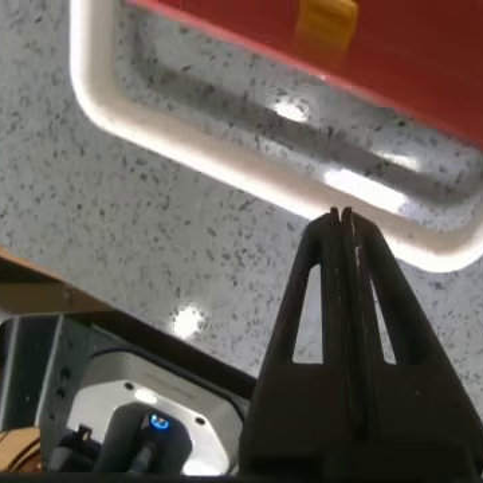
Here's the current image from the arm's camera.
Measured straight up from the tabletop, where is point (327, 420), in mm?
about 119mm
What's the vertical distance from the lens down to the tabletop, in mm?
about 164mm
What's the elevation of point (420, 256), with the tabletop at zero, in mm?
about 33mm
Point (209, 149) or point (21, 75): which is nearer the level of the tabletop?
point (21, 75)
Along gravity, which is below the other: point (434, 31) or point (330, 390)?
point (434, 31)
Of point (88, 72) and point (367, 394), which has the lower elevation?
point (88, 72)
